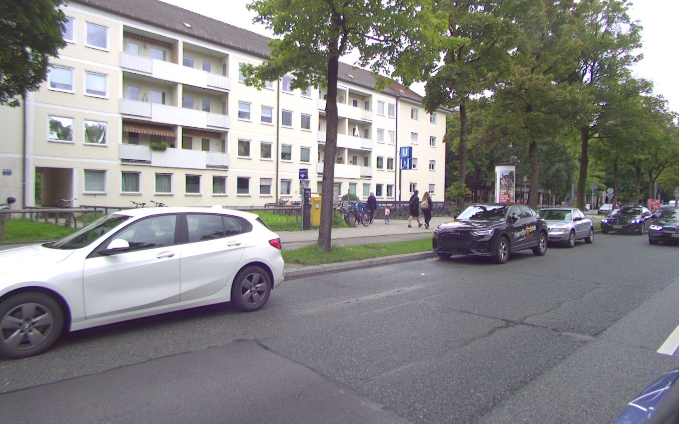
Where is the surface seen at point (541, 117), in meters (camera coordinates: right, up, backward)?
(9.15, 4.13, -19.37)

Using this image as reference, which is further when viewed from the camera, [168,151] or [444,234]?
[168,151]

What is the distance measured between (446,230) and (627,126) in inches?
712

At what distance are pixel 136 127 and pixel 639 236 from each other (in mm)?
28972

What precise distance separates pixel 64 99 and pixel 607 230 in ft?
104

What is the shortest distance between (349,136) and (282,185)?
30.7 feet

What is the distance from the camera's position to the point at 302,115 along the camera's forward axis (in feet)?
129

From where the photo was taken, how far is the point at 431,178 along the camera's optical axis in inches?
2076

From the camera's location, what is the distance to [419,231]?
17803 mm

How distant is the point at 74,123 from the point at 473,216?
920 inches

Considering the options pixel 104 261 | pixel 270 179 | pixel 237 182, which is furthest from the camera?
pixel 270 179

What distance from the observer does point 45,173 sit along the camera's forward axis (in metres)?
29.3

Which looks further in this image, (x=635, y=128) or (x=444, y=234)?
(x=635, y=128)

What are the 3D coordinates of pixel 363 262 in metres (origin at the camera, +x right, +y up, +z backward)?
(0.58, -1.18, -10.19)

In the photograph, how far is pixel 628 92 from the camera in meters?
22.8

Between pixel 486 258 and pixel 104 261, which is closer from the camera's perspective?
pixel 104 261

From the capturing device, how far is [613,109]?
2198 cm

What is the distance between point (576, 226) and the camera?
1550 centimetres

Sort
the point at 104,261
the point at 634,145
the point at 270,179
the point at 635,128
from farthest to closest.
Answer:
the point at 270,179 → the point at 634,145 → the point at 635,128 → the point at 104,261

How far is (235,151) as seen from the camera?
32.0 m

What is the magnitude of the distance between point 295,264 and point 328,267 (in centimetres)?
73

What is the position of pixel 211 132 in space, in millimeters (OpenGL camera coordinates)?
(-10033, 5968, -31517)

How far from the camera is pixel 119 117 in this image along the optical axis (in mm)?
25615
